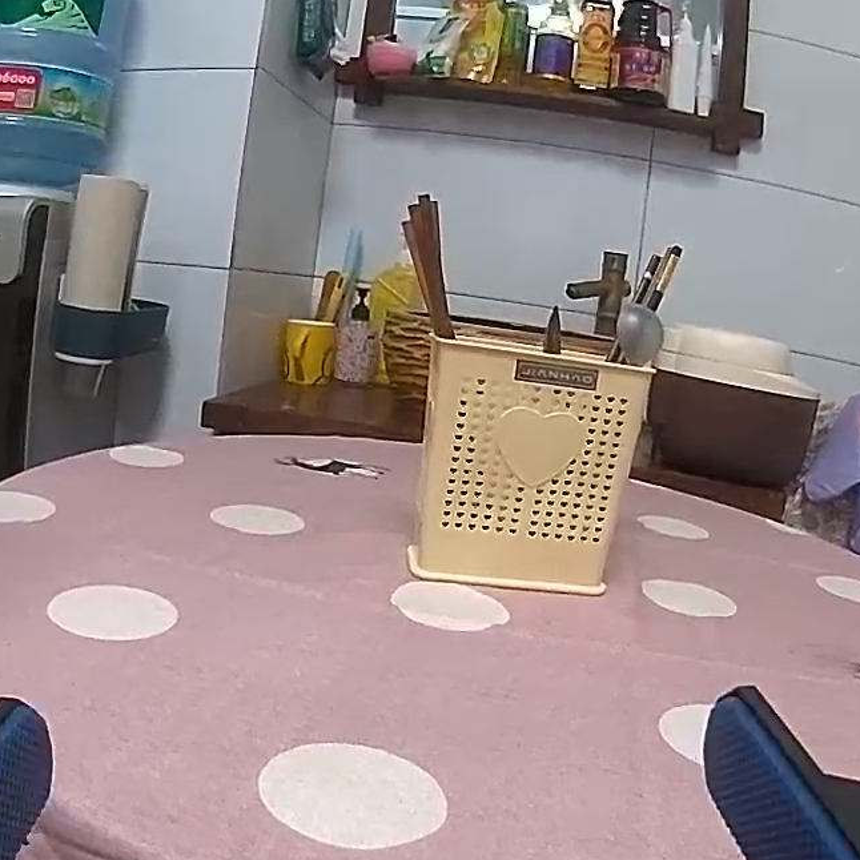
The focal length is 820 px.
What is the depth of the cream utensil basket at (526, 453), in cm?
54.1
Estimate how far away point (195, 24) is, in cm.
107.6
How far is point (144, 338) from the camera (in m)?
1.05
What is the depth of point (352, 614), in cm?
46.0
